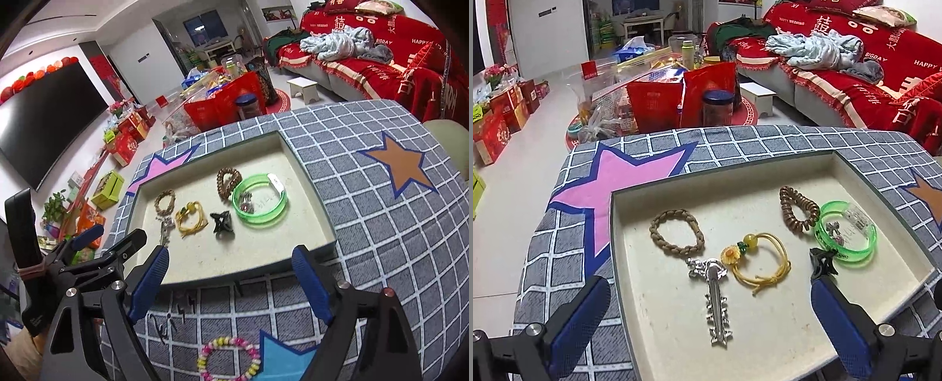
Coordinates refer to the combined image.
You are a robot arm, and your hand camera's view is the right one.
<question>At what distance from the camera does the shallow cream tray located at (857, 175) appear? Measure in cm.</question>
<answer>Roughly 26.7 centimeters</answer>
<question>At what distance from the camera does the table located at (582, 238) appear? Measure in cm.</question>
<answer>Roughly 22.9 centimeters</answer>
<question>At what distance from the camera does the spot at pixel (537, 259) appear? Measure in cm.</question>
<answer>Roughly 20.3 centimeters</answer>
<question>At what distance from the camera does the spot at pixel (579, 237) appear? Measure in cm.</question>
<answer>Roughly 22.9 centimeters</answer>
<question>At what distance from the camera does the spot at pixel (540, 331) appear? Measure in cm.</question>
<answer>Roughly 5.8 centimeters</answer>
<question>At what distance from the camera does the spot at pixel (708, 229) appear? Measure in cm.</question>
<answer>Roughly 23.7 centimeters</answer>
